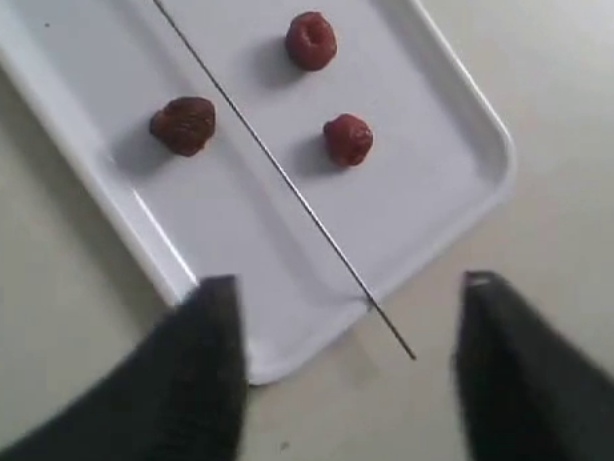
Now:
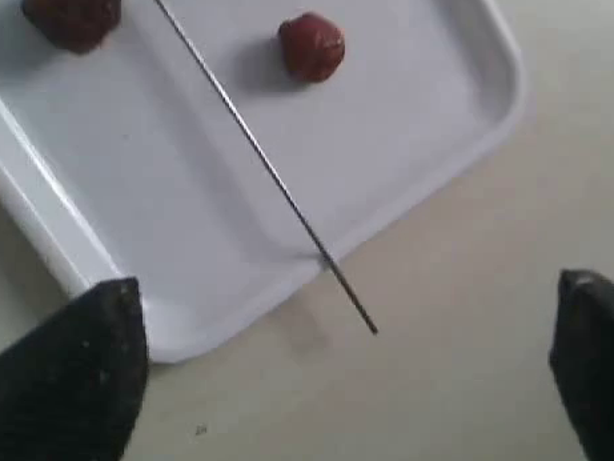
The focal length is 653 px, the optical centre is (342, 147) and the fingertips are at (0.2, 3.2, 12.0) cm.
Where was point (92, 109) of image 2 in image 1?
[197, 194]
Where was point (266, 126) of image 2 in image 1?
[319, 200]
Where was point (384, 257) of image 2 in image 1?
[415, 298]
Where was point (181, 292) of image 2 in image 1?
[265, 329]
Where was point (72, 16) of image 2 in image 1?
[183, 131]
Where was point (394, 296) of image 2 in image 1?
[427, 329]
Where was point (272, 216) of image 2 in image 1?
[326, 268]
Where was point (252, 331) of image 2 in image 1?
[318, 359]
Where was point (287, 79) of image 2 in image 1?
[331, 164]
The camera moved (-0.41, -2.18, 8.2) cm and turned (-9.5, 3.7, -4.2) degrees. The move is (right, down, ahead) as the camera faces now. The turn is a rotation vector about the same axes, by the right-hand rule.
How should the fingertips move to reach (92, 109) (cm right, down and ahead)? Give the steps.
Same point in image 1: (197, 194)
Lens distortion: small
With the camera's turn undone = (197, 194) rotated by (9.5, -3.7, 4.2) degrees = (152, 73)
Disparity in x = 152 - 92 = 60 px
Pixels from centre = 152 - 342 = -190 px
Depth = (focal length * move right - pixels from centre * move ahead) / disparity = (653 * (-0.41) - (-190) * 8.2) / 60 = (-267.73 - (-1558)) / 60 = 1290.27 / 60 = 21.5 cm
Right of the camera = (x - centre x) * depth / focal length = (92 - 342) * 21.5 / 653 = -8.2 cm
Down from the camera = (y - centre y) * depth / focal length = (109 - 147) * 21.5 / 653 = -1.3 cm
Offset = (right, down, depth) - fingertips = (-8.2, -1.3, 21.5) - (0.2, 3.2, 12.0) = (-8.4, -4.5, 9.5) cm
Between the fingers? no
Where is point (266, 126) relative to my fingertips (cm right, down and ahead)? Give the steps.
Same point in image 1: (319, 200)
Lens distortion: small
With the camera's turn undone = (319, 200) rotated by (9.5, -3.7, 4.2) degrees = (277, 88)
Disparity in y = 88 - 126 = -38 px
Pixels from centre = 88 - 147 = -59 px
Depth = (focal length * move down - pixels from centre * move ahead) / disparity = (653 * (-2.18) - (-59) * 8.2) / (-38) = (-1423.54 - (-483.8)) / (-38) = -939.74 / (-38) = 24.7 cm
Right of the camera = (x - centre x) * depth / focal length = (266 - 342) * 24.7 / 653 = -2.9 cm
Down from the camera = (y - centre y) * depth / focal length = (126 - 147) * 24.7 / 653 = -0.8 cm
Offset = (right, down, depth) - fingertips = (-2.9, -0.8, 24.7) - (0.2, 3.2, 12.0) = (-3.1, -4.0, 12.7) cm
Between the fingers? no
